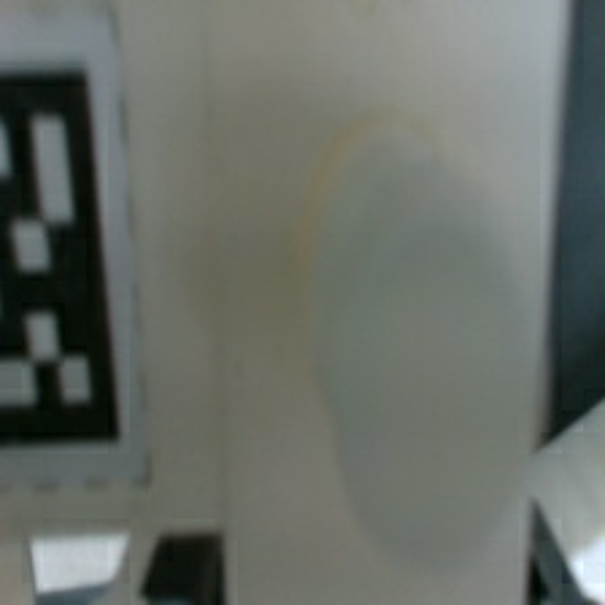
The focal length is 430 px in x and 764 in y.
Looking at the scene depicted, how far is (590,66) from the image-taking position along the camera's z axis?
0.441ft

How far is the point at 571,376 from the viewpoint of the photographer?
0.16 meters

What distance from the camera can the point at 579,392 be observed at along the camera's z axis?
159 millimetres

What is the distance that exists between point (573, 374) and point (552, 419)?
0.48 inches

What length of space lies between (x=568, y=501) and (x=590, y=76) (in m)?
0.08

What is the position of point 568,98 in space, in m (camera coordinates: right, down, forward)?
(0.083, -0.036, 0.136)

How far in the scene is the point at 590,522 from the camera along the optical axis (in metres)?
0.14

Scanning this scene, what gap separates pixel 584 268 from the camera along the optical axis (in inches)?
5.85

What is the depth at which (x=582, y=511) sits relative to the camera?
14.5 cm

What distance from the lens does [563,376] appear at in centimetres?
15.7

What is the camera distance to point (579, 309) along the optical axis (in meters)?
0.15

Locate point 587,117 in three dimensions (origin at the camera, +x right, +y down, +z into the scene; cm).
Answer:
(9.0, -3.3, 13.8)

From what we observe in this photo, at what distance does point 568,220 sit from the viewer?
145mm

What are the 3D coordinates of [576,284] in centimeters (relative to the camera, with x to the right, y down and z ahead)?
(9.4, -0.2, 15.0)
